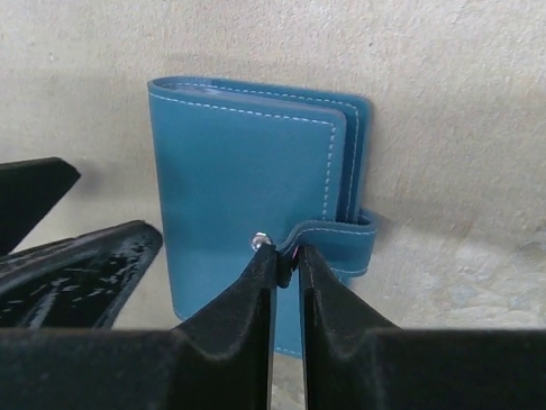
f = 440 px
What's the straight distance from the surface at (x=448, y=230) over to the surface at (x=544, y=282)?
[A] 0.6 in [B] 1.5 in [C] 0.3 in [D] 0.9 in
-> B
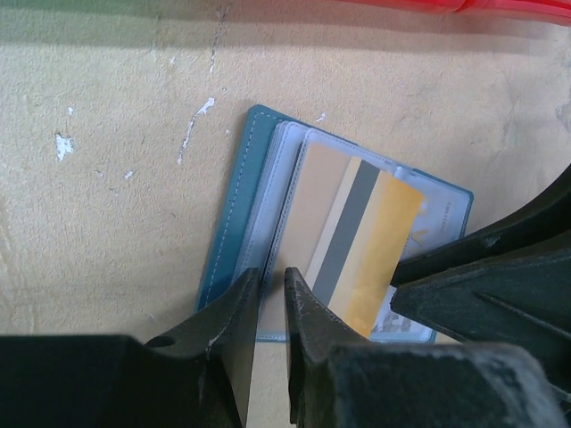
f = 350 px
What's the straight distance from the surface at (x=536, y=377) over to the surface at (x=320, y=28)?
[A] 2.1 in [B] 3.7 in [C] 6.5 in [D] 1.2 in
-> C
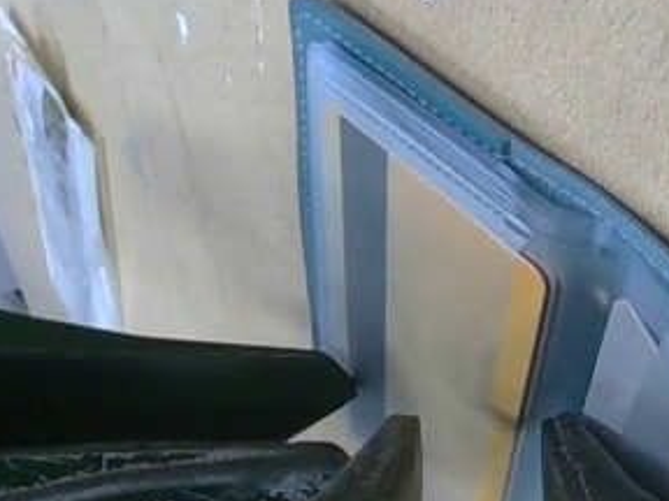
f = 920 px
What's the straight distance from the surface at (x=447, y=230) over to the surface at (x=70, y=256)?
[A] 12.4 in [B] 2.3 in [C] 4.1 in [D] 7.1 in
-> A
